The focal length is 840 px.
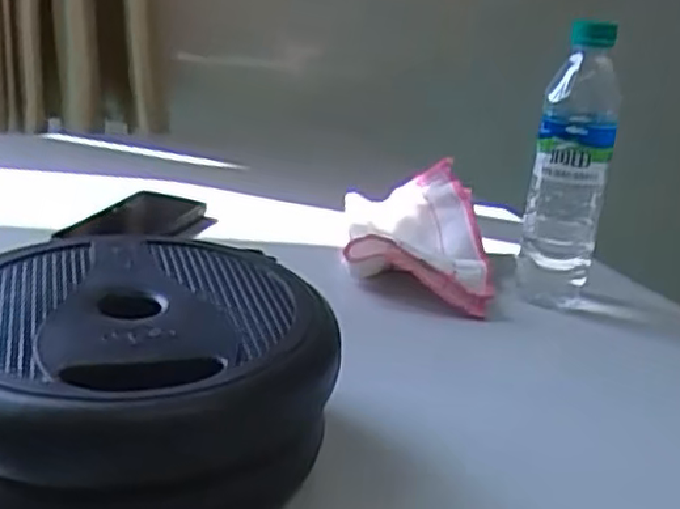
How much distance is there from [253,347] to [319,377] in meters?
0.035

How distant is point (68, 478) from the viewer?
0.345m

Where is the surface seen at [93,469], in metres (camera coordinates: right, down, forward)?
(-0.101, 0.088, 0.346)

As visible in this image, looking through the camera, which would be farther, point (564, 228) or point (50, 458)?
point (564, 228)

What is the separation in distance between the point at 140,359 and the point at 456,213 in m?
0.427

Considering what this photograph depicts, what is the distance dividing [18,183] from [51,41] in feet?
1.268

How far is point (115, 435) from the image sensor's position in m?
0.345

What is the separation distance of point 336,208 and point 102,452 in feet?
1.755

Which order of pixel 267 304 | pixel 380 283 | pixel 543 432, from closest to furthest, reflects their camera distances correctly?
pixel 267 304 → pixel 543 432 → pixel 380 283

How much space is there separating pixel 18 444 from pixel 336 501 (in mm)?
146

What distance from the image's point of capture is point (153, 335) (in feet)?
1.292

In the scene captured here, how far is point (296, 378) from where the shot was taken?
387mm

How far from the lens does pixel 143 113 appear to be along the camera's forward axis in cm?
129.3

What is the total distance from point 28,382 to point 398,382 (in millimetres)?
273

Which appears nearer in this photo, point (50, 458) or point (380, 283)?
point (50, 458)

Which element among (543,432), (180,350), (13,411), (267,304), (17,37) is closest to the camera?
(13,411)

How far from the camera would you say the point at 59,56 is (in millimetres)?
1209

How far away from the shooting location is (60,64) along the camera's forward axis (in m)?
1.211

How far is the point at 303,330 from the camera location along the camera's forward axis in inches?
15.97

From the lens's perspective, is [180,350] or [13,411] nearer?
[13,411]

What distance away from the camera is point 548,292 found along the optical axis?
0.689 meters

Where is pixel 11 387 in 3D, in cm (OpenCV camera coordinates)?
(-13.4, 5.5, 34.6)

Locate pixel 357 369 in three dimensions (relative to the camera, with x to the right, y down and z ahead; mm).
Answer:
(12, 78, 564)
